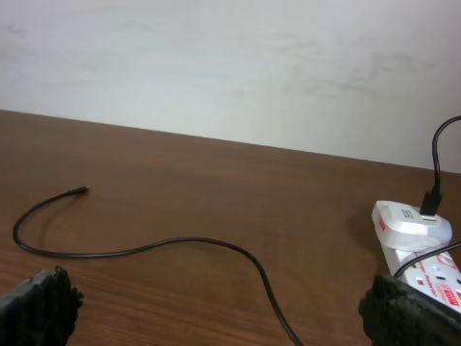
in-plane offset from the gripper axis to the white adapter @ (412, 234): 19.8 cm right; 12.4 cm down
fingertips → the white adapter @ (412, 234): 30.7 cm
